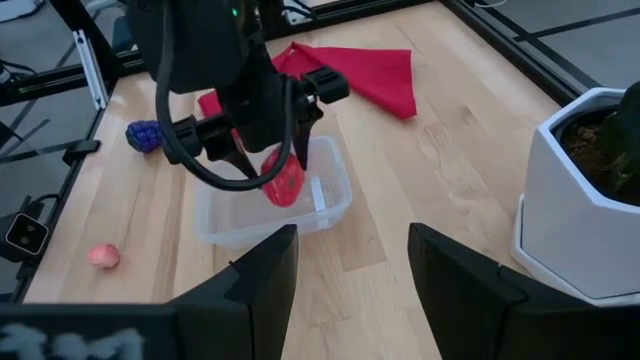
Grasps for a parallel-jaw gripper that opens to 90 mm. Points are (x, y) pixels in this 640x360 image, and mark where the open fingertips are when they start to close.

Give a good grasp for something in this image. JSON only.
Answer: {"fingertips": [[103, 284], [109, 239]]}

